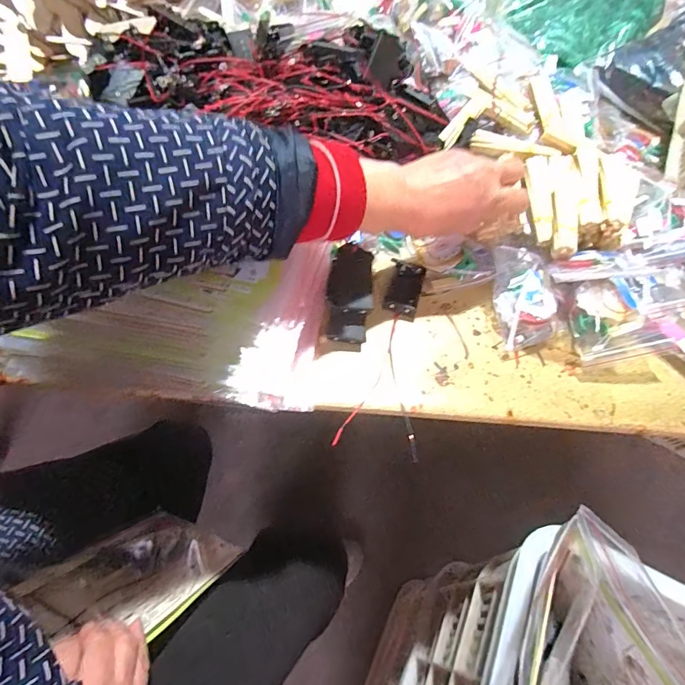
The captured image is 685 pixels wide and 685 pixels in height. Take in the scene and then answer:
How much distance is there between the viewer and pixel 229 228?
259 millimetres

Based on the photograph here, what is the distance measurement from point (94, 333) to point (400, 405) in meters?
0.25

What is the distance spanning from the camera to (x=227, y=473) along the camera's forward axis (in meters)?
1.03

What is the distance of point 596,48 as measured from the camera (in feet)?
2.19

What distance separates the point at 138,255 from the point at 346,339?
0.20 meters

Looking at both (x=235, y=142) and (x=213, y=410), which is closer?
(x=235, y=142)

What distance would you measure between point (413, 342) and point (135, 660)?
1.095ft

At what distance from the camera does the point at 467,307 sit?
1.377 ft

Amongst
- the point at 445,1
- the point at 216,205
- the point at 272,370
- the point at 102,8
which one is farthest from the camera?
the point at 445,1

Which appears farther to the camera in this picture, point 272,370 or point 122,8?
point 122,8

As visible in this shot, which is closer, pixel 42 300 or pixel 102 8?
pixel 42 300

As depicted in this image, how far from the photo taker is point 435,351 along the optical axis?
1.274ft

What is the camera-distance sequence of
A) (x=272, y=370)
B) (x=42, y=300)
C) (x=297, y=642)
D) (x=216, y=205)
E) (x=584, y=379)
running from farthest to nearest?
(x=297, y=642) > (x=584, y=379) > (x=272, y=370) > (x=216, y=205) > (x=42, y=300)

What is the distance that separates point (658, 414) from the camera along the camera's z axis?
363mm

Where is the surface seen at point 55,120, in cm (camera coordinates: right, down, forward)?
(-13.8, -10.7, 19.9)

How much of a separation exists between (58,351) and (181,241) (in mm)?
171

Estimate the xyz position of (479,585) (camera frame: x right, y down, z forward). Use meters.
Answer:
(0.154, 0.273, 0.485)

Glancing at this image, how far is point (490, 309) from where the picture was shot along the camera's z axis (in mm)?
418

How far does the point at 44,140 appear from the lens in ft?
0.65

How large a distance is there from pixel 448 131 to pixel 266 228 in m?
0.33

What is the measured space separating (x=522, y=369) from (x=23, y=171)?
0.38 m

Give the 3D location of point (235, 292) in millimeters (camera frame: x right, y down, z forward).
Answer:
(-82, -38, 321)

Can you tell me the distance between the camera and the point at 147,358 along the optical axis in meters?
0.33
